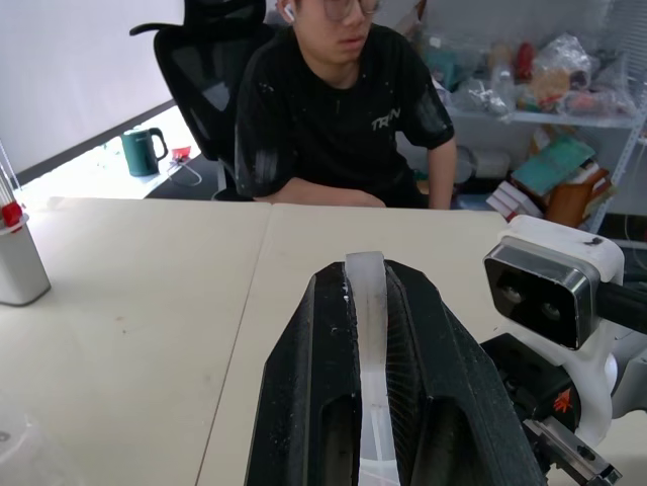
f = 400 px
Depth ordering question: point (51, 221) in front of the seated person located at (339, 110) relative to the camera?
A) Yes
B) No
A
Compare the depth of point (273, 378) and point (104, 128). Which is farther?
A) point (104, 128)
B) point (273, 378)
A
which of point (52, 297) and point (39, 441) does the camera see from farther away
A) point (39, 441)
B) point (52, 297)
B
